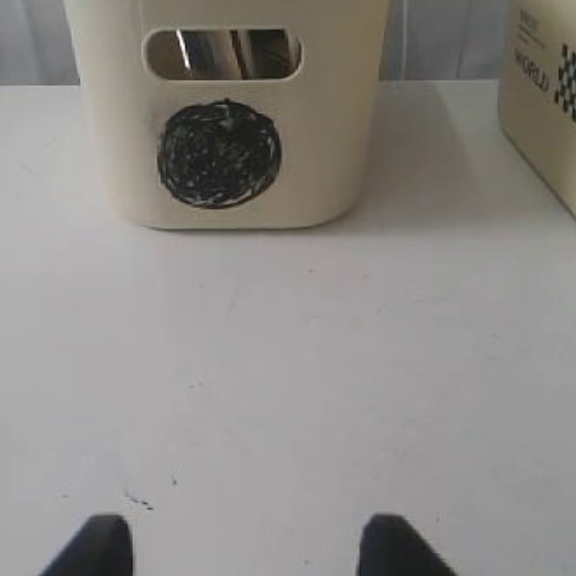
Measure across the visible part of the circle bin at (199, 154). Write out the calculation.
True size ~ 15.6 cm
Edges: (84, 97), (374, 97)
Apparent size = 374 - 84 = 290 px
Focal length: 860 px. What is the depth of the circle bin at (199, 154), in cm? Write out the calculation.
Depth = focal length * true size / apparent size = 860 * 15.6 / 290 = 46.3 cm
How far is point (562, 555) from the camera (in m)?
0.31
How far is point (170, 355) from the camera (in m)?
0.41
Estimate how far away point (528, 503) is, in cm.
33.0
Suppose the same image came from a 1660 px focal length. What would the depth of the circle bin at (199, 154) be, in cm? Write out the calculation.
Depth = focal length * true size / apparent size = 1660 * 15.6 / 290 = 89.3 cm
